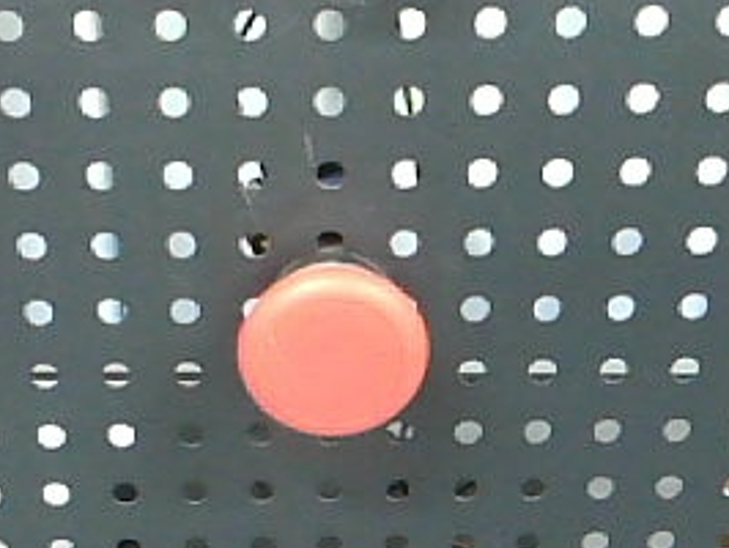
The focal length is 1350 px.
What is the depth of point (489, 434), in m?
0.306
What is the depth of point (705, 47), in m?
0.269
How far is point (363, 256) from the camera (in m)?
0.287
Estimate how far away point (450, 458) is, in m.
0.309
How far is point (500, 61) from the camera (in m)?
0.269
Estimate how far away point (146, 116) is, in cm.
27.3
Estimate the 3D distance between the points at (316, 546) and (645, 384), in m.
0.086
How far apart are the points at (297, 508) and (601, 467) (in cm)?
7.1
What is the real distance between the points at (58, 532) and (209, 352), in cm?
6.0
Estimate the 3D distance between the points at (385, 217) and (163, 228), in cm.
4.7
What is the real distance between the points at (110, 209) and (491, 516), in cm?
11.4
